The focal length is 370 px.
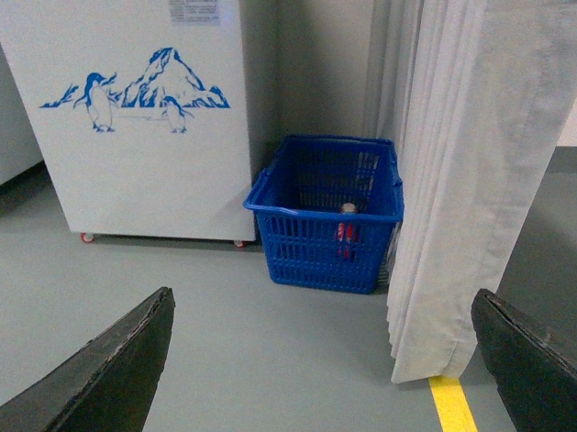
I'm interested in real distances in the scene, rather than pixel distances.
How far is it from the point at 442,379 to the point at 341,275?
11.62 inches

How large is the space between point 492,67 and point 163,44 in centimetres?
60.3

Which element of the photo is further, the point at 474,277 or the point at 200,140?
the point at 200,140

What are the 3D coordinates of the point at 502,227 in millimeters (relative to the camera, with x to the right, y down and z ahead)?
(277, 14, 468)

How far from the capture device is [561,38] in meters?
0.362

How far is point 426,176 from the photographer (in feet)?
1.727

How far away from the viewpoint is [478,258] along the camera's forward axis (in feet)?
1.635

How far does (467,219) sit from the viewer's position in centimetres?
46.7

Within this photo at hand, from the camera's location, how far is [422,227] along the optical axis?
531 mm

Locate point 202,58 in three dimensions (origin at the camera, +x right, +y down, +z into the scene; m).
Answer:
(-0.171, -0.314, 0.728)

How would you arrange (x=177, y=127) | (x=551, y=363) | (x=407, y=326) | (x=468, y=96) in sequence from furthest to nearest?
(x=177, y=127), (x=407, y=326), (x=468, y=96), (x=551, y=363)

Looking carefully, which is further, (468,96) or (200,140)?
(200,140)

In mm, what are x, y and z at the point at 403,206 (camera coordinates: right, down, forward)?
(233, -19, 742)

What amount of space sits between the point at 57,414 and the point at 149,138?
84.0cm

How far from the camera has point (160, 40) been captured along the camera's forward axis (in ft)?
2.358

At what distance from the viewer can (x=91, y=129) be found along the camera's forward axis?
0.827 meters

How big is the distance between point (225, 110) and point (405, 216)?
0.434m

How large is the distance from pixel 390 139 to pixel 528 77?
0.662m

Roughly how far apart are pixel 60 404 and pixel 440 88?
0.517 m

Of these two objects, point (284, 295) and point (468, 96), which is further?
point (284, 295)

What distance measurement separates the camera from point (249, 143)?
840mm

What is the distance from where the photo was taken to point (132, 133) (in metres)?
0.820

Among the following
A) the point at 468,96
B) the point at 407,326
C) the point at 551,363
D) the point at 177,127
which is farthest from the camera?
the point at 177,127
